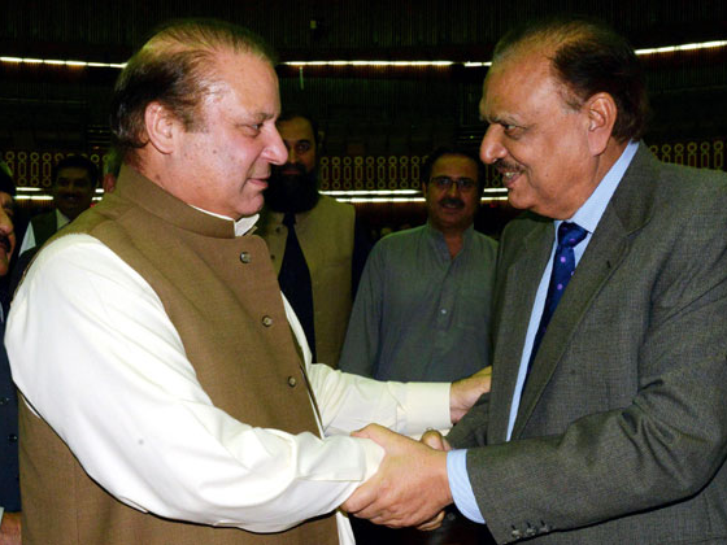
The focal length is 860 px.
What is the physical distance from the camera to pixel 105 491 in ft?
5.38

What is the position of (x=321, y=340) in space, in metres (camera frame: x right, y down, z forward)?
(-0.21, 0.33, 4.19)

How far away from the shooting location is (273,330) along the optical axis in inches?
74.4

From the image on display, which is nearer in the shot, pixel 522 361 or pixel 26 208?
pixel 522 361

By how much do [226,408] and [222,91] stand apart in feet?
2.19

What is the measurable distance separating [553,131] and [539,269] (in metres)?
0.35

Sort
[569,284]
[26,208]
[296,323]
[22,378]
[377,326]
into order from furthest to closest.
[26,208] > [377,326] > [296,323] > [569,284] > [22,378]

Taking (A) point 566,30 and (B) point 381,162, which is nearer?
(A) point 566,30

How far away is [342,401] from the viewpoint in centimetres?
241

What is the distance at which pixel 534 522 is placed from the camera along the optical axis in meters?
1.78

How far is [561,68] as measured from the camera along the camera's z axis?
2015mm

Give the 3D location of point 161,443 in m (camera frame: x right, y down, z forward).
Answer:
(-0.36, 0.30, 1.52)

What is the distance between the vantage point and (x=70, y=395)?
5.02ft

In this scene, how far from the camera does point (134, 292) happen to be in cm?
161

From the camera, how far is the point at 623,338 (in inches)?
69.0

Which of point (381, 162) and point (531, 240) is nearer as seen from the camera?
point (531, 240)

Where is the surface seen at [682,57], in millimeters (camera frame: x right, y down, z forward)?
(4444, -2996, 11836)

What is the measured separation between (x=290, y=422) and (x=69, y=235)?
594 millimetres

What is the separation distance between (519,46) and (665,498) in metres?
1.10

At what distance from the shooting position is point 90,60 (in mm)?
12471

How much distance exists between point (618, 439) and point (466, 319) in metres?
2.32

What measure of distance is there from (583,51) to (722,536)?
1.12m

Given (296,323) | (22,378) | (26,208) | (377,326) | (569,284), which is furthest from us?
(26,208)
